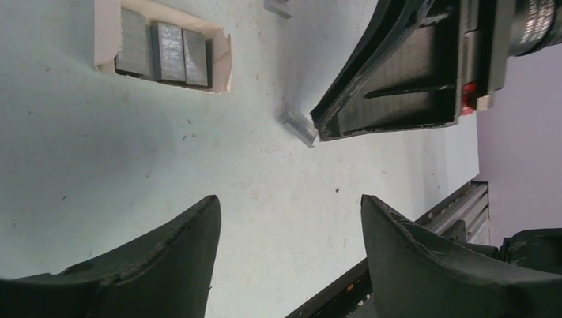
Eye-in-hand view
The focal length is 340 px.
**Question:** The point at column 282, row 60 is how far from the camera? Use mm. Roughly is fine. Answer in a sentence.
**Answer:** The point at column 282, row 60 sits about 230 millimetres away.

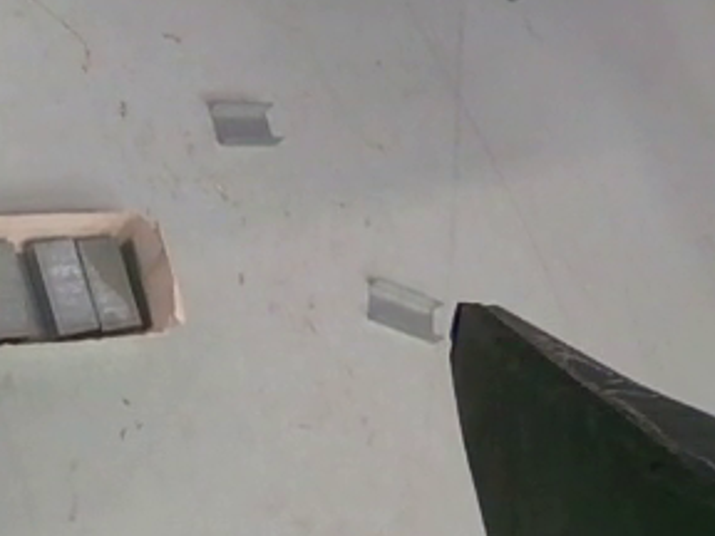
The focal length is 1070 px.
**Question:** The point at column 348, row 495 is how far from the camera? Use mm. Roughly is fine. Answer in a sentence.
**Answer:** The point at column 348, row 495 sits about 315 millimetres away.

